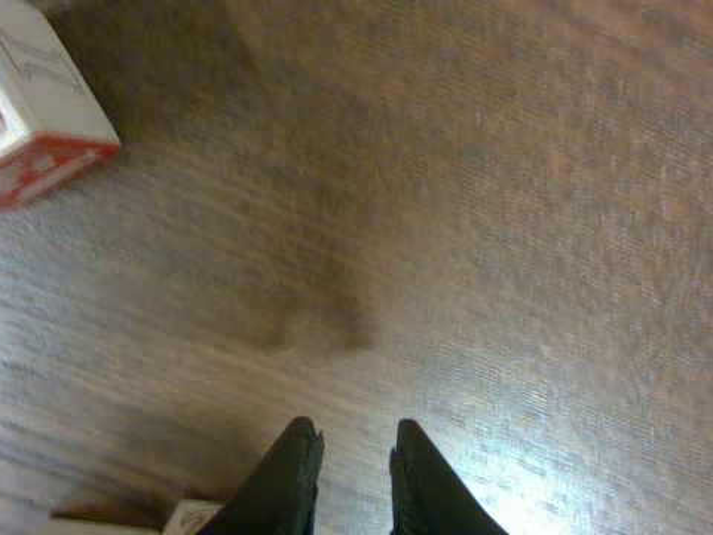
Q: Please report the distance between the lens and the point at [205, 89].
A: ~10 cm.
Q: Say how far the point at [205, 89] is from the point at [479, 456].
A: ~11 cm.
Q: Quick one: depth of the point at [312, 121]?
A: ~11 cm.
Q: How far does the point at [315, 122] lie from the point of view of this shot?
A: ~11 cm.
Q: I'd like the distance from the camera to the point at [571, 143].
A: ~11 cm.
